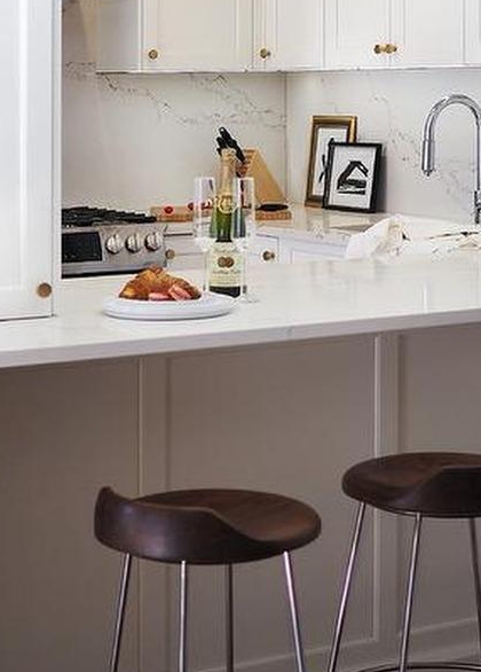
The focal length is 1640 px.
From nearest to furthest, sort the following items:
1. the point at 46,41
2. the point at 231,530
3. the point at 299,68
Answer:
the point at 231,530
the point at 46,41
the point at 299,68

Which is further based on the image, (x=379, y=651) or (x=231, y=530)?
(x=379, y=651)

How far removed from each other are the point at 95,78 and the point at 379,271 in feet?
8.48

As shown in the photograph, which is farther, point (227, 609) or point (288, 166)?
point (288, 166)

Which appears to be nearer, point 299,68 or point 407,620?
point 407,620

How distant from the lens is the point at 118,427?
133 inches

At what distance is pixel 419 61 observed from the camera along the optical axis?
550 centimetres

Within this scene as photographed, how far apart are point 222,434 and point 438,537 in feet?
2.14

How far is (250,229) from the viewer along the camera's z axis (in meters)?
3.55

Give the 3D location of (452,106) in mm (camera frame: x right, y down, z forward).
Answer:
(750, -810, 5753)

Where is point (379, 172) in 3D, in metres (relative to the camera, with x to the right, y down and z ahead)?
(0.52, -0.61, 6.16)

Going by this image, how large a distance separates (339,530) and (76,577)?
640 mm

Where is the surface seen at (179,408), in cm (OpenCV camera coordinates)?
(-13, 15, 346)

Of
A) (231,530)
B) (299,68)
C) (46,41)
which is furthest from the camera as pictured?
(299,68)

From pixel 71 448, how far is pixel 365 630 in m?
0.86

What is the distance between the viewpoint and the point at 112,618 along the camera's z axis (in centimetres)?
342

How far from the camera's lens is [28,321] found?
10.7 feet

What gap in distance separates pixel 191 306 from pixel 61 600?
0.66m

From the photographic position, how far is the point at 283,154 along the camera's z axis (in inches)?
267

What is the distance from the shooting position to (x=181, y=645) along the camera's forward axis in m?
2.71

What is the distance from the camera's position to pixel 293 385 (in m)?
3.61

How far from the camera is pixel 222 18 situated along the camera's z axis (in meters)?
6.22

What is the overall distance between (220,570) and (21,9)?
1.24 m
